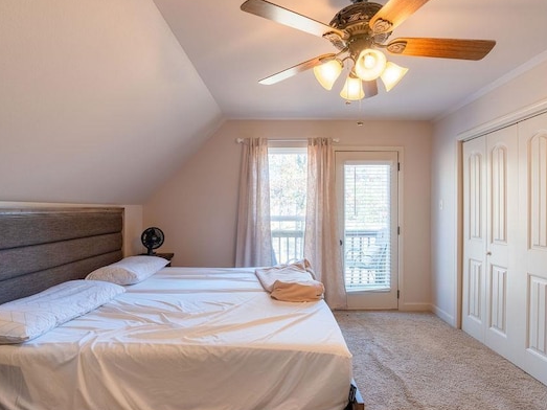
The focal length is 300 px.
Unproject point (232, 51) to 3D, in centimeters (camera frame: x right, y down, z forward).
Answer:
(-29, -109, 217)

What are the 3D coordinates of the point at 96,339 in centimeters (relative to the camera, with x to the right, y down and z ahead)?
(-89, 68, 152)

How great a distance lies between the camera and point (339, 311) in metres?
3.75

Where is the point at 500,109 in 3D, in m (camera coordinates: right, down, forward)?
(2.04, -0.86, 2.65)

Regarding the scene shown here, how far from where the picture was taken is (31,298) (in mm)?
1823

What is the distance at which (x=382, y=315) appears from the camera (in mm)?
3631

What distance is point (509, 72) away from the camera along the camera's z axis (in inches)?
97.6

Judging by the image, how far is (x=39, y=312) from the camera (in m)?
1.58

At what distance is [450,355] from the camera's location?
2.67m

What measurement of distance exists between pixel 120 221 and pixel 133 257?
1.86 ft

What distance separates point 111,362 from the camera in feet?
4.73

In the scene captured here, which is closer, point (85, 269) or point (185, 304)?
point (185, 304)

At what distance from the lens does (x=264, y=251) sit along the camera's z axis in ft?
12.1

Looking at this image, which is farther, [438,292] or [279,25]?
[438,292]

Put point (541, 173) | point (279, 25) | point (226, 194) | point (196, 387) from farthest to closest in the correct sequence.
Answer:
point (226, 194) > point (541, 173) > point (279, 25) > point (196, 387)

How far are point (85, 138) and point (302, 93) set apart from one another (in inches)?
75.4

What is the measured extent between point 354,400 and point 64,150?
223 cm

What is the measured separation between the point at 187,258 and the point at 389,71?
3.16 meters

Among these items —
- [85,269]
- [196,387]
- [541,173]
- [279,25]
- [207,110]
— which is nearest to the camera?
[196,387]

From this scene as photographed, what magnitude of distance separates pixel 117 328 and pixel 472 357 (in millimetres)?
2902

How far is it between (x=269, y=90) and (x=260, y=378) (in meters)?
2.42

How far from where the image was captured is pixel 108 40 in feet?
5.43
